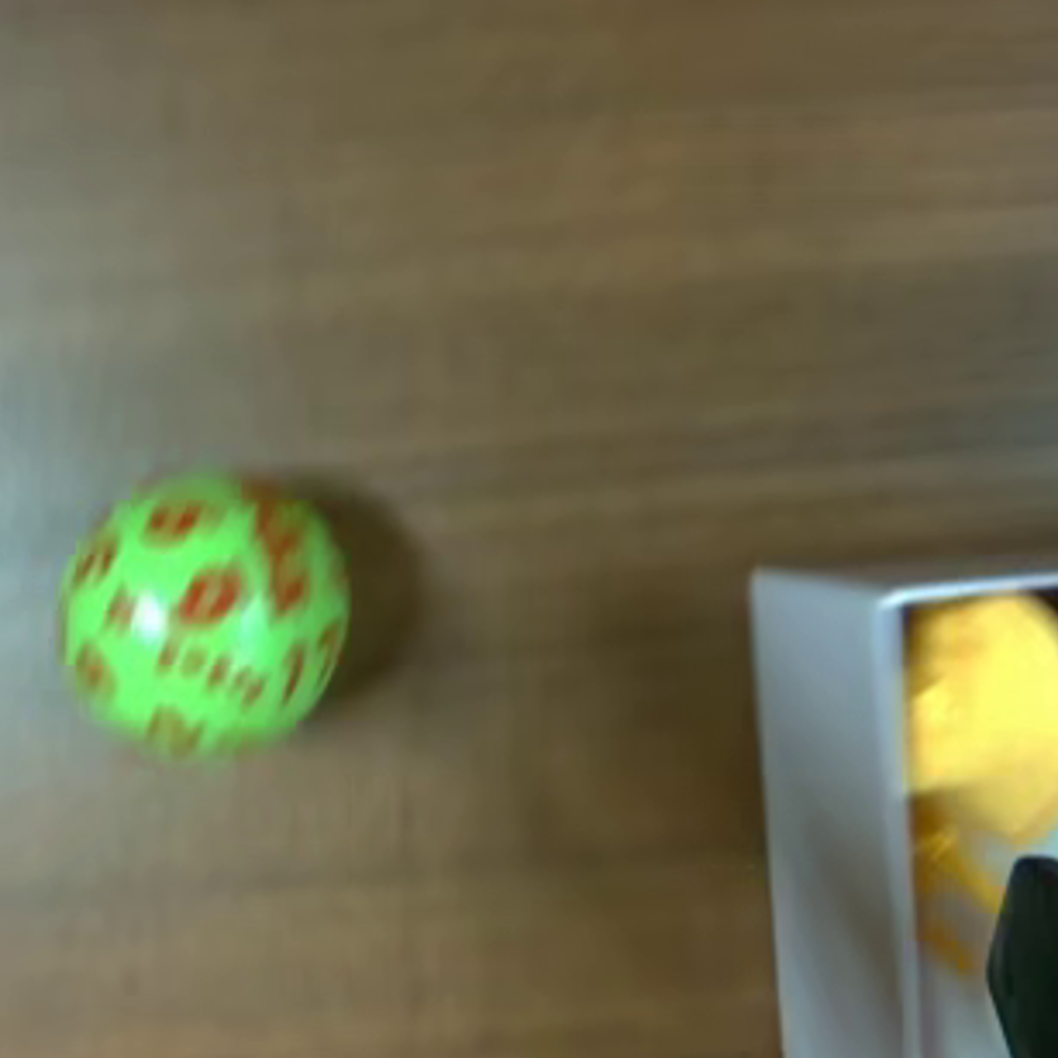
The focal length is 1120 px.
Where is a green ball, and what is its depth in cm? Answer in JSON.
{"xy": [205, 580], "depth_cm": 23.2}
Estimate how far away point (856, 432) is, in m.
0.298
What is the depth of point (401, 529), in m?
0.297
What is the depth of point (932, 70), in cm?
29.9
